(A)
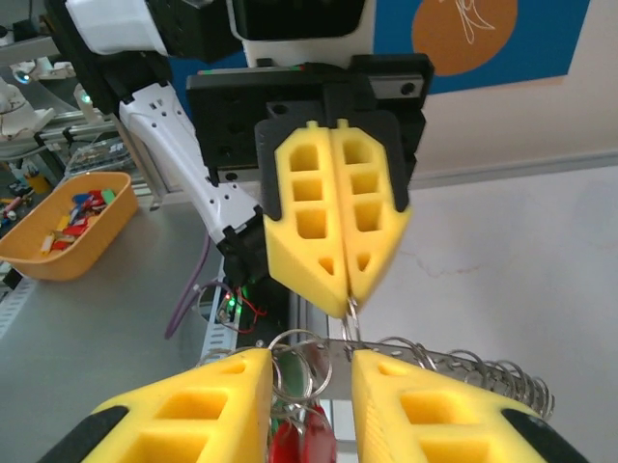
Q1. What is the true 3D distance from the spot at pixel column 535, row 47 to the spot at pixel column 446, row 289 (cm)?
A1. 43.9 cm

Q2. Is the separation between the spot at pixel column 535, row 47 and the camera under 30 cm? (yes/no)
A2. no

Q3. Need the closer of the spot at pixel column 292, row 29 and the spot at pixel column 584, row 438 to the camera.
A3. the spot at pixel column 292, row 29

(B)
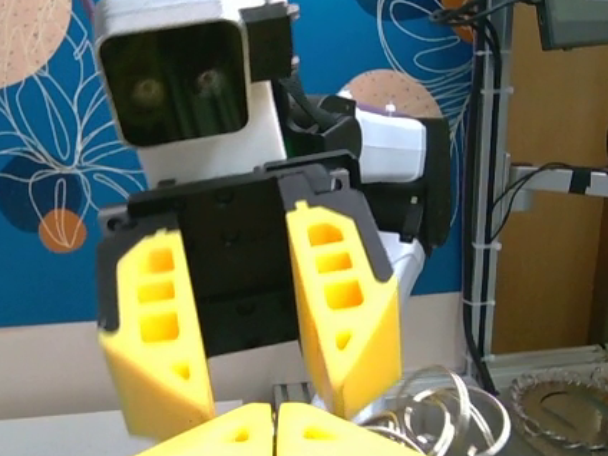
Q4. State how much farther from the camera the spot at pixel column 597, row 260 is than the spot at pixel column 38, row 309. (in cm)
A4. 32.0 cm

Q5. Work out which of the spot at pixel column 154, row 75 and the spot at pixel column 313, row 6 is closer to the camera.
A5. the spot at pixel column 154, row 75

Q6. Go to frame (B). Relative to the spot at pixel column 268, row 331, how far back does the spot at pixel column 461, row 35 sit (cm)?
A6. 50.9 cm

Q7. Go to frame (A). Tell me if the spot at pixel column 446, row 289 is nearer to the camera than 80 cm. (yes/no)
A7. yes

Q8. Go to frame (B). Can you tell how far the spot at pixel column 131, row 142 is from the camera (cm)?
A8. 17.0 cm

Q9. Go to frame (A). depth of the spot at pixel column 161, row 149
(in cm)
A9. 44.3 cm

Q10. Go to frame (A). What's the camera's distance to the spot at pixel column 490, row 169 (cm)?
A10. 75.0 cm

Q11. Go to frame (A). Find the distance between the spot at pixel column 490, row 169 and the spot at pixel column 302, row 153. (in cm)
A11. 72.5 cm

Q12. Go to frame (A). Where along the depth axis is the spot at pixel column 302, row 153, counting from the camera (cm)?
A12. 13.3 cm

